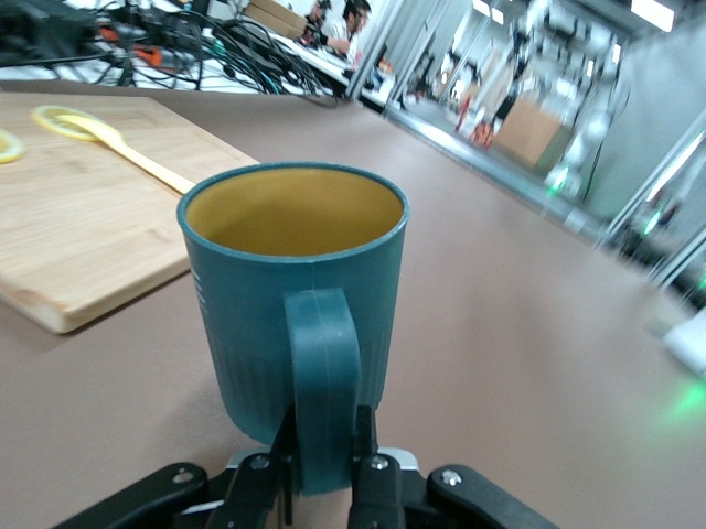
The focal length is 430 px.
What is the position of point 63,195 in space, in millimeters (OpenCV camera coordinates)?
(-198, -50, 286)

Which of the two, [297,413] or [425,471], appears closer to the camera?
[297,413]

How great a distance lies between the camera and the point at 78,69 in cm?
51.5

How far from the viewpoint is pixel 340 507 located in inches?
8.34

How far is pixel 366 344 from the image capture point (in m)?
0.139

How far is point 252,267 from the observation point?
114 millimetres

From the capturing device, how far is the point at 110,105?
44.4 cm

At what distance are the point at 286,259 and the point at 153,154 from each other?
34.2 centimetres

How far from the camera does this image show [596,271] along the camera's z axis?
39.90 inches

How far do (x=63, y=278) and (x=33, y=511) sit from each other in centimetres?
12.0

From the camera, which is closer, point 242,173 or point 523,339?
point 242,173

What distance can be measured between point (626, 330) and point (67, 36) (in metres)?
0.915

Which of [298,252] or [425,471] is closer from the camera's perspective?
[298,252]

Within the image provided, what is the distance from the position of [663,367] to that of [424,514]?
70.5 cm

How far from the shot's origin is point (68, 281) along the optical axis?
232 millimetres

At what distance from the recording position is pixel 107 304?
0.782 feet

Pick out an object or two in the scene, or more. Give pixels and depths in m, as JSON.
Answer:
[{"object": "board", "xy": [65, 231], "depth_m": 0.261}, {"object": "cup", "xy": [276, 287], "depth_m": 0.116}, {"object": "handle", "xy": [322, 375], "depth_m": 0.108}]

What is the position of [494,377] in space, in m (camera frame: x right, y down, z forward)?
(0.126, 0.099, 0.388)
